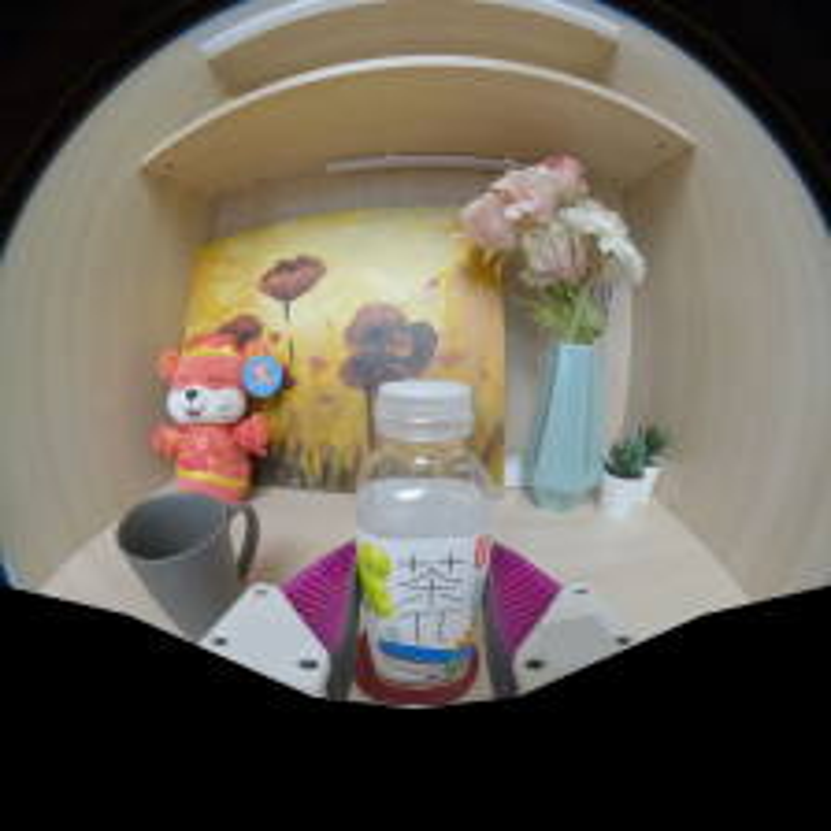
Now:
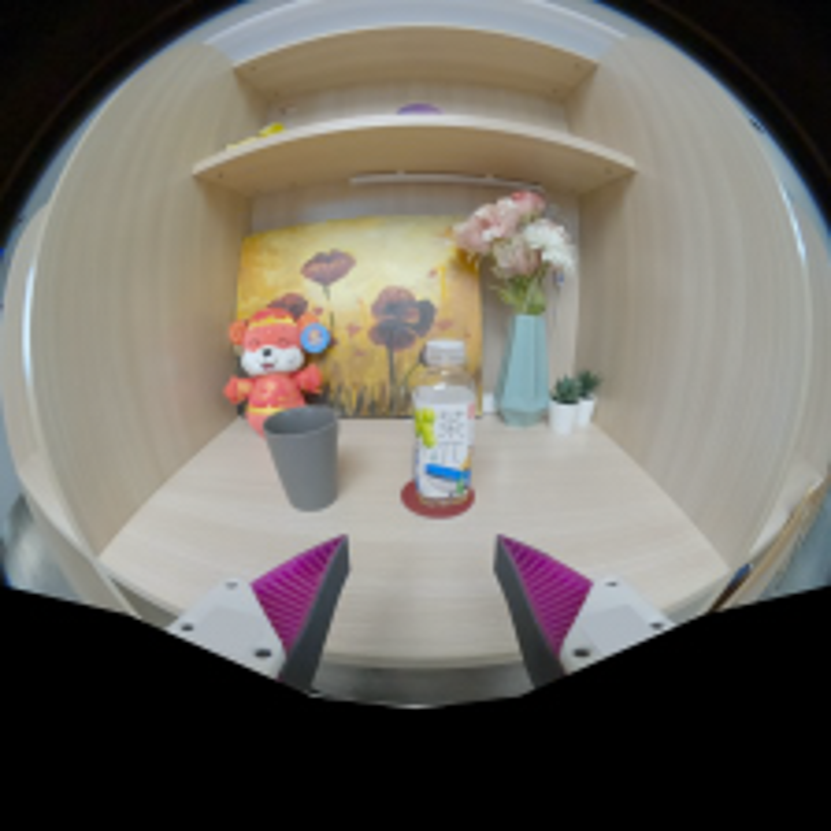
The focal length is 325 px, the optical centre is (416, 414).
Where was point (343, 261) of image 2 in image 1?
[310, 270]
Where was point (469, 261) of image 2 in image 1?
[486, 263]
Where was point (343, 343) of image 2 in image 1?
[304, 383]
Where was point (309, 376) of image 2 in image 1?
[250, 431]
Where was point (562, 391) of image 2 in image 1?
[621, 459]
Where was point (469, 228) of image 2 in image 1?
[484, 207]
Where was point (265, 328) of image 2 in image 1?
[195, 360]
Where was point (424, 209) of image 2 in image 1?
[425, 202]
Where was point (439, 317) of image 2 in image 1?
[442, 347]
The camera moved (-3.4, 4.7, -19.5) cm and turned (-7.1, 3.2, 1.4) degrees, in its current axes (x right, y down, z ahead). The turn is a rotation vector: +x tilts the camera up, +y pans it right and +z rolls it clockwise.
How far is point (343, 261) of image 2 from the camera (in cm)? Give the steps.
Same point in image 1: (310, 270)
Lens distortion: too large to triangulate
Depth ≈ 56.7 cm
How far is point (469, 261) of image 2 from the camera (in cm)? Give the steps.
Same point in image 1: (486, 263)
Lens distortion: too large to triangulate
Depth ≈ 55.7 cm
